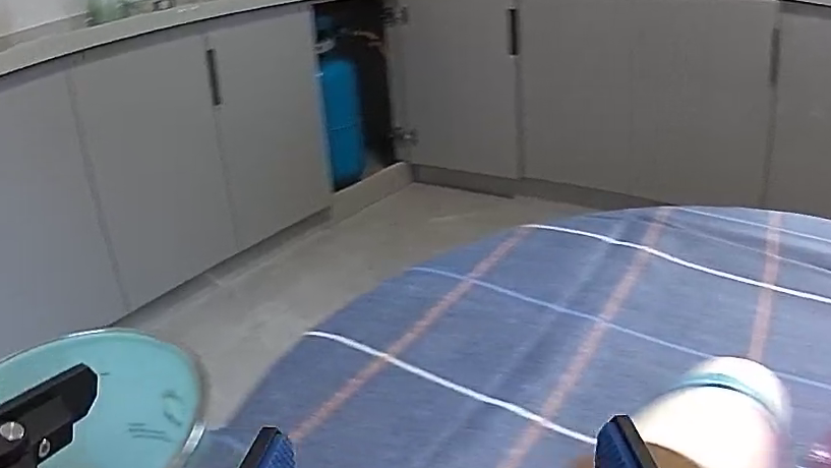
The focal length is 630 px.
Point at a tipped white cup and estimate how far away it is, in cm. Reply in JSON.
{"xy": [713, 452], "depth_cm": 18.1}
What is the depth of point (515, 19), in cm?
184.7
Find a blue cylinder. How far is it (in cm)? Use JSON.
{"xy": [342, 115], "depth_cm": 206.5}
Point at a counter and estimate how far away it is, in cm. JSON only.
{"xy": [649, 85], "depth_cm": 170.9}
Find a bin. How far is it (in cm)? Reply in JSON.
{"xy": [141, 403], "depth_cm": 41.6}
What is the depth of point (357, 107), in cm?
212.5
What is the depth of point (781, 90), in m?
1.49
